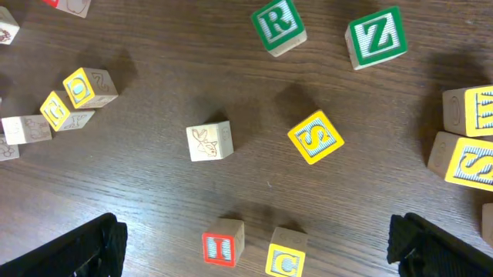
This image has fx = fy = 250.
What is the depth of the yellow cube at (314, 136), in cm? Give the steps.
Real size ~ 3.0 cm
Opposite edges: (303, 120), (327, 154)
Size in the image = sqrt((327 - 303)**2 + (154 - 120)**2) = 42 px
Distance from the camera = focal length * real size / size in the image = 250 * 3.0 / 42 = 17.9 cm
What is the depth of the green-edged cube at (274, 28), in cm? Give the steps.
Real size ~ 3.0 cm
Opposite edges: (260, 36), (299, 16)
Size in the image = sqrt((299 - 260)**2 + (36 - 16)**2) = 44 px
Distance from the camera = focal length * real size / size in the image = 250 * 3.0 / 44 = 17.0 cm
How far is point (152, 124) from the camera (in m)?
0.257
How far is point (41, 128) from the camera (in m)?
0.288
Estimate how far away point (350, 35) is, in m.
0.169
